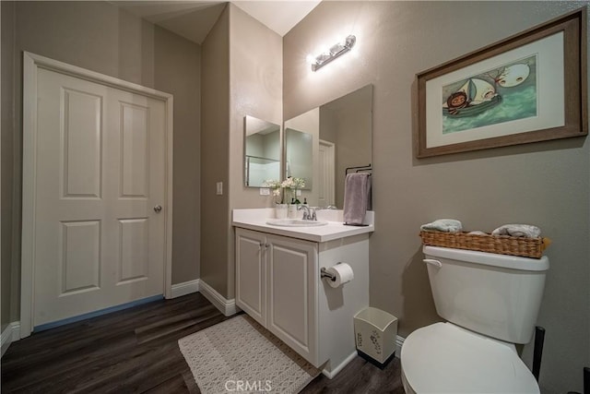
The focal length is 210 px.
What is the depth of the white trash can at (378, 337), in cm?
125.5
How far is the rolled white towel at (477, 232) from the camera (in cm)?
93.9
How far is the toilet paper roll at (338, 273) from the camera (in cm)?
110.2
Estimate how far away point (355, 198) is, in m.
1.44
